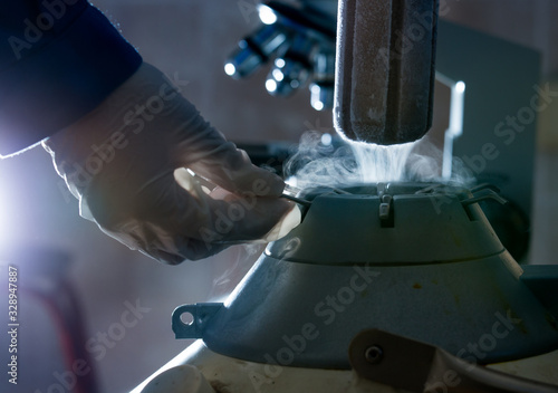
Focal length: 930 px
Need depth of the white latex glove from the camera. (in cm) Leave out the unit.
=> 65.0
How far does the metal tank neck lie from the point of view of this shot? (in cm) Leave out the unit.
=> 61.7
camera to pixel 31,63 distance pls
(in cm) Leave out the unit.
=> 60.6
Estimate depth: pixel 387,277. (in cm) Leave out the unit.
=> 60.3
